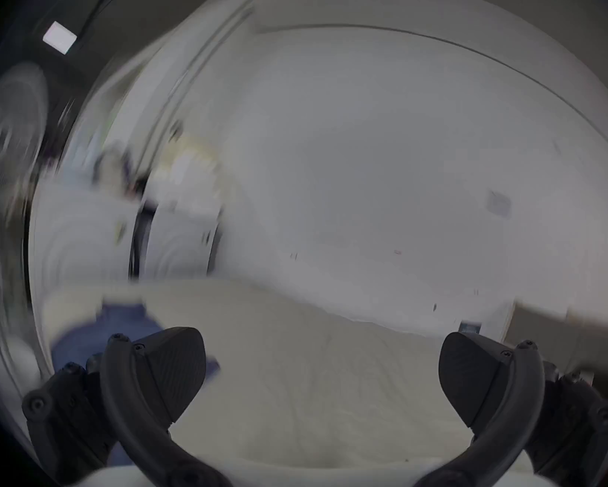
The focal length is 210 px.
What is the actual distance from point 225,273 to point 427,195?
1.572 metres

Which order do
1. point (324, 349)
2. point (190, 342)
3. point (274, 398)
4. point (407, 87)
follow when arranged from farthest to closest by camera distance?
point (407, 87) > point (324, 349) > point (274, 398) > point (190, 342)

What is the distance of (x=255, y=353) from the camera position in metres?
0.642

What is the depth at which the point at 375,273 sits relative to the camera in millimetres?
1256

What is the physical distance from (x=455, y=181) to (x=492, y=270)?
0.667 meters

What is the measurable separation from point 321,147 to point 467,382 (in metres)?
1.574

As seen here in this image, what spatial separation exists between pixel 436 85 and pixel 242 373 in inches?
87.00

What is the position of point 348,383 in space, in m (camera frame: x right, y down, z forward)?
(0.126, 0.437, 0.557)

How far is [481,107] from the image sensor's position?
105.2 cm

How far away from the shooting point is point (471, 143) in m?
1.095

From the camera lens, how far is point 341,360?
0.700m

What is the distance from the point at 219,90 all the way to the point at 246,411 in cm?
269.5

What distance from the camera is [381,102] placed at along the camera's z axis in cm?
131.8

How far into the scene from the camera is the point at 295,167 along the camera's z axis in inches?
58.24

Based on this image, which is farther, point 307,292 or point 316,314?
point 307,292

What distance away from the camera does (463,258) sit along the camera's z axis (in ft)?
3.576

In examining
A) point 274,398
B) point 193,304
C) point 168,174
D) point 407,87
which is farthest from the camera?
point 407,87

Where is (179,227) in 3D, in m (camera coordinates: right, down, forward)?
(-0.746, -0.088, 1.132)

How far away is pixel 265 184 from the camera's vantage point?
153.9 centimetres

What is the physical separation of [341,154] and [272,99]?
2.996 ft

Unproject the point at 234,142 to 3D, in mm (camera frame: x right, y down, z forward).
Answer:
(-637, -888, 1682)

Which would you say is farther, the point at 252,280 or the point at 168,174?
the point at 252,280

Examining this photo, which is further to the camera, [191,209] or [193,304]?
[191,209]
